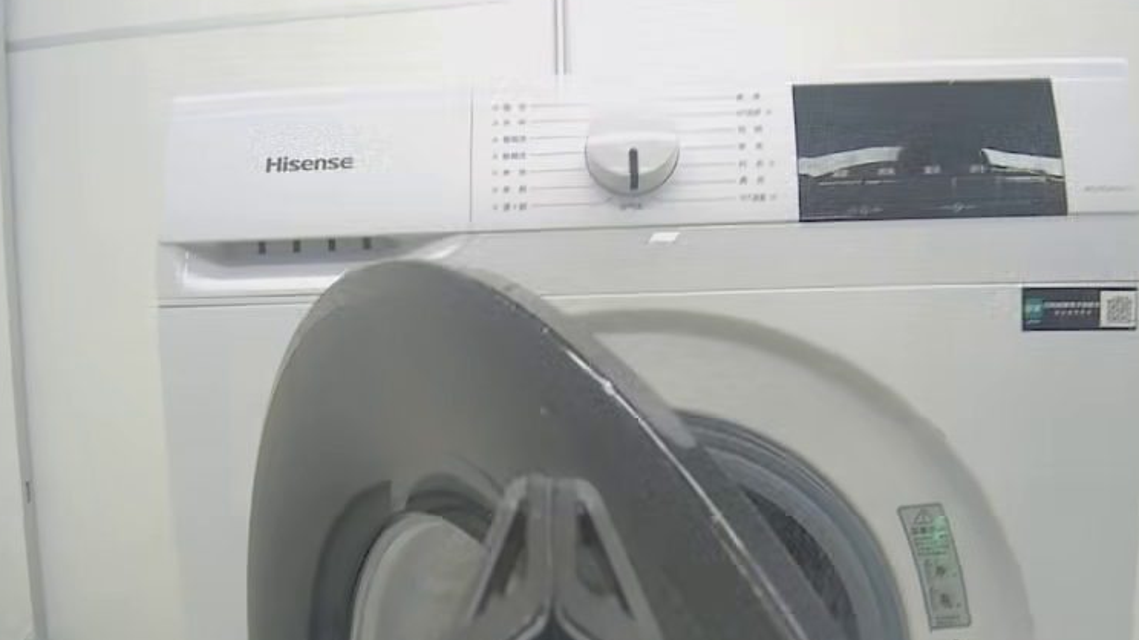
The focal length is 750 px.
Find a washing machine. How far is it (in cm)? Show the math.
Pixel: (828, 256)
Edges: (173, 494), (1138, 494)
Apparent size = 1138 − 173 = 965 px
Real size ≈ 54.8 cm
Distance = focal length × real size / apparent size = 750 × 54.8 / 965 = 42.6 cm
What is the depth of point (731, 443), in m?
0.442
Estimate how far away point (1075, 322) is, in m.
0.393
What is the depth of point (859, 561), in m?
0.432
